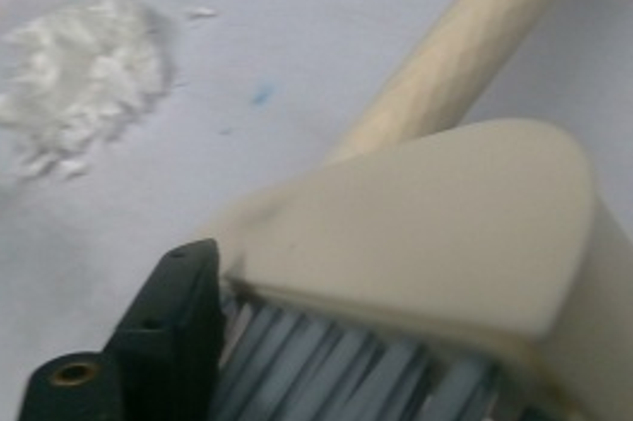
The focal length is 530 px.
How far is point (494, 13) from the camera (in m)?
0.143
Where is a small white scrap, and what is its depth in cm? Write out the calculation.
Location: (87, 80)
Edges: (13, 129), (150, 23)
Size in pixels = √((150 − 13)² + (129 − 23)²) = 173 px
Actual size ≈ 10.1 cm
Depth = focal length × actual size ÷ size in pixels = 530 × 10.1 ÷ 173 = 30.9 cm
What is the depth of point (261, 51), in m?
0.242
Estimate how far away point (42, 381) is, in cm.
6.9
